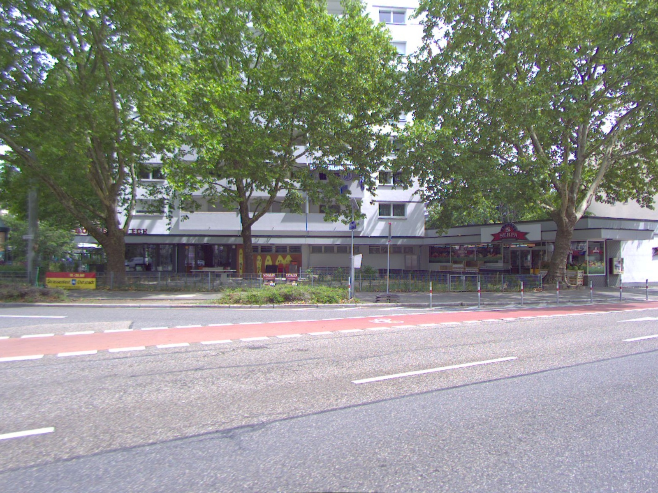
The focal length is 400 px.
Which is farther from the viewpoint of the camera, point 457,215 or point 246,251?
point 457,215

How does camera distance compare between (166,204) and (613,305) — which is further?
(166,204)

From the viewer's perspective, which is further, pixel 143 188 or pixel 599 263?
pixel 143 188

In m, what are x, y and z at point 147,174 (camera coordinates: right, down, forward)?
(-15.07, -5.74, 34.12)

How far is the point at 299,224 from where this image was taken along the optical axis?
1344 inches

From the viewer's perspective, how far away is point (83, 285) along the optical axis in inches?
814

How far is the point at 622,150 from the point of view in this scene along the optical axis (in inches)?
926

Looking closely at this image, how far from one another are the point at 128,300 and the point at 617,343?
1467cm

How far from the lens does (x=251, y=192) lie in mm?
34216

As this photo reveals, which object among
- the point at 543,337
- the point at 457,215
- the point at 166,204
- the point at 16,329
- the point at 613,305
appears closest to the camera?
the point at 543,337

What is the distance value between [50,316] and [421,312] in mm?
9782

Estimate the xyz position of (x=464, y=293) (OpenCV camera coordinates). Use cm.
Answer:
(603, 200, 1788)

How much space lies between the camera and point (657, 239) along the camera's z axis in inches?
1090

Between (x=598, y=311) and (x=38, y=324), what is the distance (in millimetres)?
14608

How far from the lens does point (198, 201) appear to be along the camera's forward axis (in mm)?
29396

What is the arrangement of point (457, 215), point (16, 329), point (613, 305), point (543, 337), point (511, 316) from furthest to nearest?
1. point (457, 215)
2. point (613, 305)
3. point (511, 316)
4. point (16, 329)
5. point (543, 337)

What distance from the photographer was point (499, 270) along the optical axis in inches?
935

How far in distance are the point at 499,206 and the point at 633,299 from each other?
65281 mm

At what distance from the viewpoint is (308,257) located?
34.5 metres

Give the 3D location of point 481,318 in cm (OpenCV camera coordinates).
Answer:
(385, 175, 1009)

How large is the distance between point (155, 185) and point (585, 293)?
27258mm

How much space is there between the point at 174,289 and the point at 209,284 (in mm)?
1757

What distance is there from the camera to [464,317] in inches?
405
